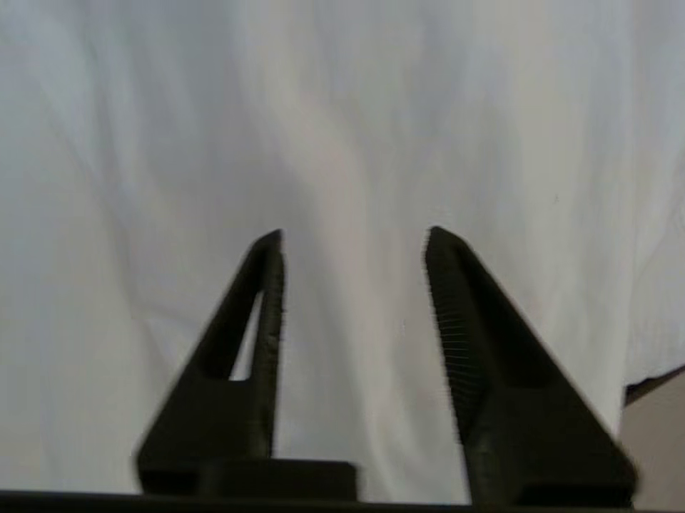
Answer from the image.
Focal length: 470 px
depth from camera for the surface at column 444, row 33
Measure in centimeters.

22.0 cm

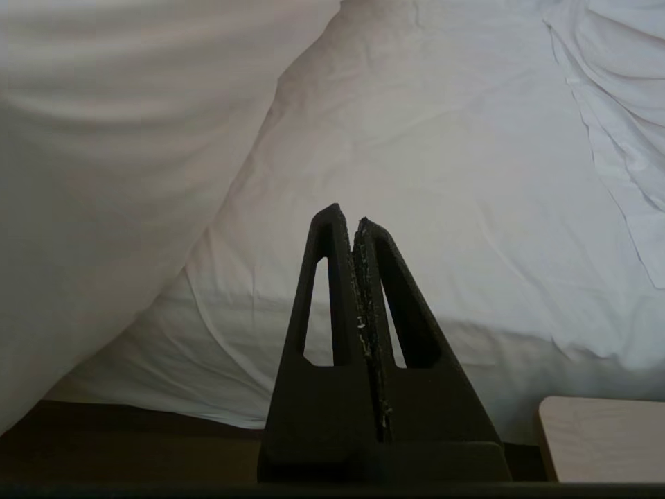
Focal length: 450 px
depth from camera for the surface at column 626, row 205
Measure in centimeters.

51.1 cm

